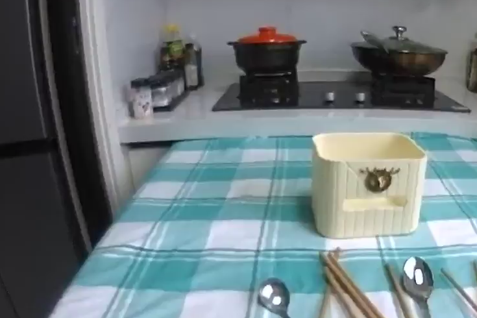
the cream utensil holder near <369, 178> breadth:
6.6 inches
farther of the stove and the spoon near <272, 294>:
The stove
the spoon near <272, 294> / the stove near <283, 89> distance:
35.2 inches
